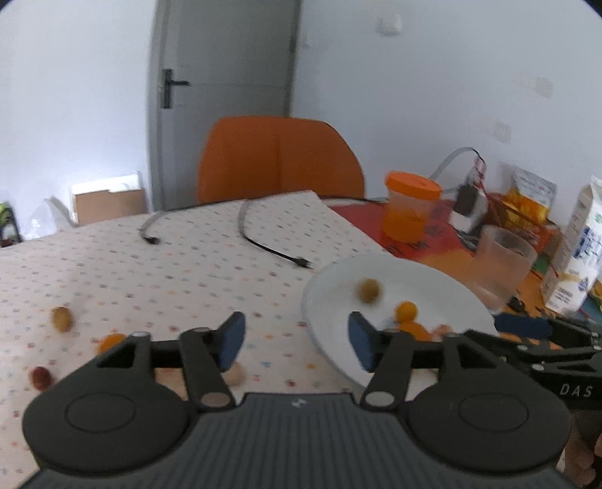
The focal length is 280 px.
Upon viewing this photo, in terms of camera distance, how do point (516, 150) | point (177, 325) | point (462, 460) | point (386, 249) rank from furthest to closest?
point (516, 150)
point (386, 249)
point (177, 325)
point (462, 460)

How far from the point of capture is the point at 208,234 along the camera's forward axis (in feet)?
1.333

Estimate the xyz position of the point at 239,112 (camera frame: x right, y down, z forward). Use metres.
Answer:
(-0.347, -0.811, 1.470)

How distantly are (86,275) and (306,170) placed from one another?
0.615 m

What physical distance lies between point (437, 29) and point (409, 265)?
2.901ft

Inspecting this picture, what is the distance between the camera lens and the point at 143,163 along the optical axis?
1361 mm

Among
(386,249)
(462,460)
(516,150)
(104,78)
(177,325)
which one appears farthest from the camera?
(104,78)

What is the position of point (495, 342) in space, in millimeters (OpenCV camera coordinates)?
(121, 56, 135)

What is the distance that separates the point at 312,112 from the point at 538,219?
4.102ft

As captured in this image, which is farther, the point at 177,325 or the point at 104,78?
the point at 104,78

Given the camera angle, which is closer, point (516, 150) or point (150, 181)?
point (516, 150)

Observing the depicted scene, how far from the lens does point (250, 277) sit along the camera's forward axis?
1.069 feet

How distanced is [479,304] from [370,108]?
1.016 m

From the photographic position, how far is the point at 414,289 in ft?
1.010

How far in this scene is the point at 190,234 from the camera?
40.2 cm

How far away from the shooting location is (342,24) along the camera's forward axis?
1.009 meters

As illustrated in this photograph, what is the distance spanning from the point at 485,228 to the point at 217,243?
1.197ft

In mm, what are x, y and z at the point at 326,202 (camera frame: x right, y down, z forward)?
(58, -104, 589)

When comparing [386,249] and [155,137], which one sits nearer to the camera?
[386,249]

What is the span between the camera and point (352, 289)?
0.297m

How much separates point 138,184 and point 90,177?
1.024 feet

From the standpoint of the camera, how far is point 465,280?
37.9 centimetres

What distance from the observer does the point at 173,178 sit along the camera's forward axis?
1473 mm
